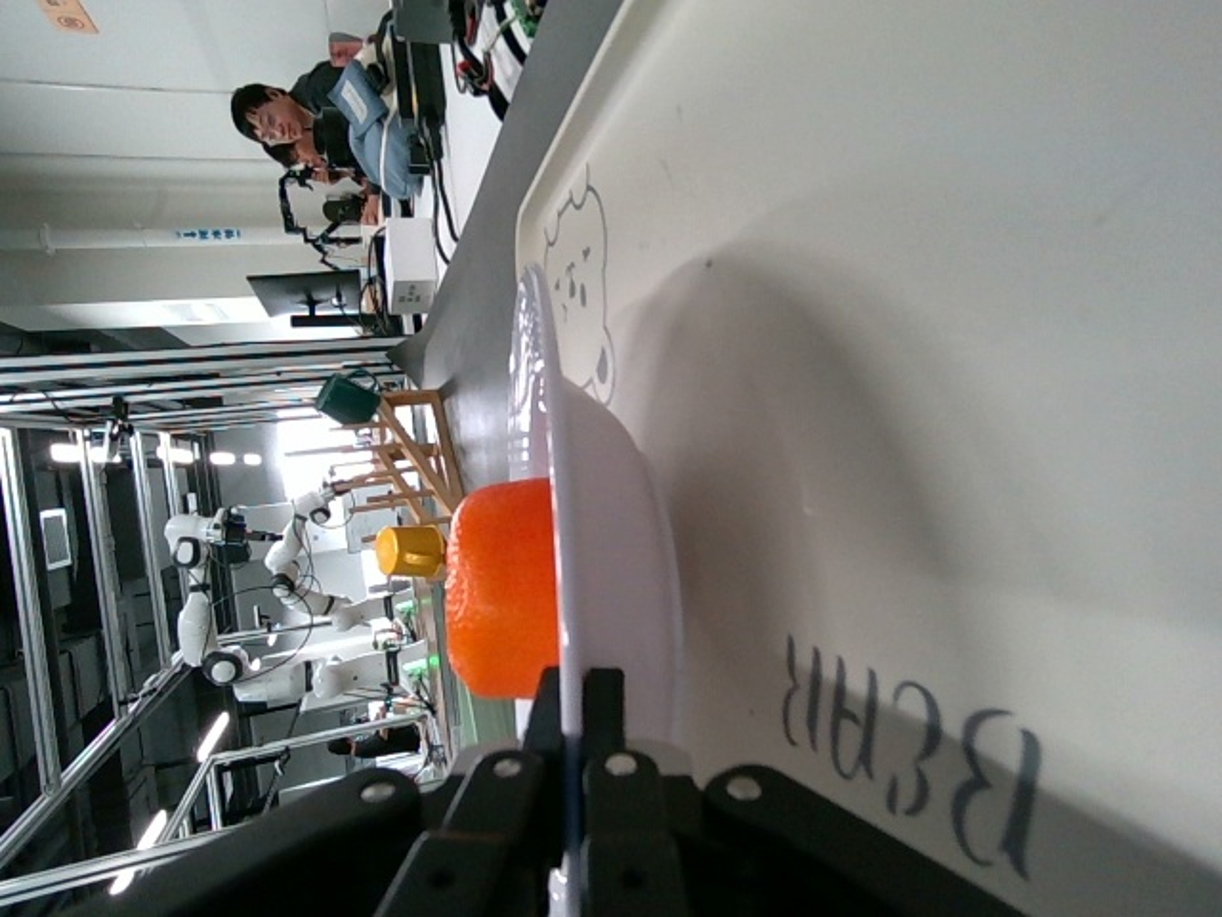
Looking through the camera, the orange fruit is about 7.7 in away.
